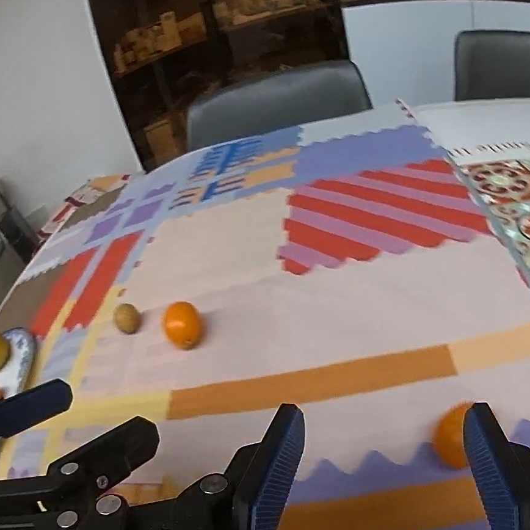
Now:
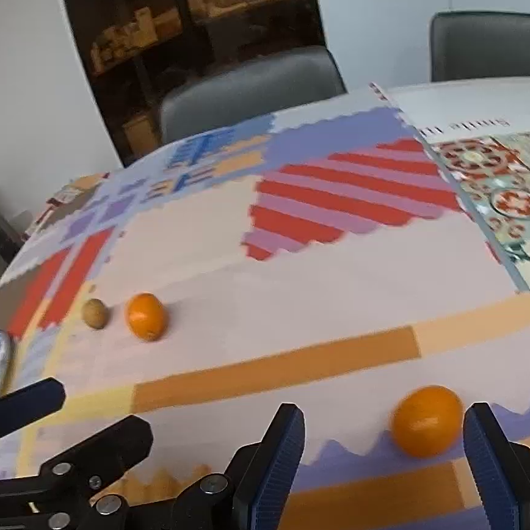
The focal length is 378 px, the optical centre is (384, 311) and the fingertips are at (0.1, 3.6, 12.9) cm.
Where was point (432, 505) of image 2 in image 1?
[464, 512]
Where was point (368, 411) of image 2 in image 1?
[409, 424]
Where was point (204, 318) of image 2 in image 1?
[243, 329]
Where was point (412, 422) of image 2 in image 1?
[453, 435]
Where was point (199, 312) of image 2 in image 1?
[237, 322]
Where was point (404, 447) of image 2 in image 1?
[445, 458]
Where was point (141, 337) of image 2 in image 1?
[177, 345]
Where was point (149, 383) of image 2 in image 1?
[186, 390]
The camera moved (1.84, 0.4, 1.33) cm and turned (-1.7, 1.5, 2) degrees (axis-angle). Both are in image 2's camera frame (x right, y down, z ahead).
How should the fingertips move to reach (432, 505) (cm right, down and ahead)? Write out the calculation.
Same point in image 1: (464, 512)
Lens distortion: too large to triangulate
Depth ≈ 15.3 cm
Right of the camera ≈ 2.2 cm
Down from the camera ≈ 8.8 cm
From the fingertips = (right, down, depth) - fingertips = (2.2, 8.8, 15.3) - (0.1, 3.6, 12.9) = (2.1, 5.2, 2.4) cm
Between the fingers? no
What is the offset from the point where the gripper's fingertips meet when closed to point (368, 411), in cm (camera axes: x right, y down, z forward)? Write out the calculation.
Same point in image 1: (409, 424)
Lens distortion: small
Corrected for the turn = (409, 424) rotated by (1.7, -1.5, -2) degrees = (403, 411)
Disparity in x = 403 - 368 = 35 px
Pixels from centre = 403 - 384 = 19 px
Depth = (focal length * move right - pixels from centre * move ahead) / disparity = (378 * 1.84 - 19 * 1.33) / 35 = (695.52 - 25.27) / 35 = 670.25 / 35 = 19.1 cm
Right of the camera = (x - centre x) * depth / focal length = (368 - 384) * 19.1 / 378 = -0.8 cm
Down from the camera = (y - centre y) * depth / focal length = (411 - 311) * 19.1 / 378 = 5.1 cm
From the fingertips = (right, down, depth) - fingertips = (-0.8, 5.1, 19.1) - (0.1, 3.6, 12.9) = (-0.9, 1.5, 6.2) cm
Between the fingers? no
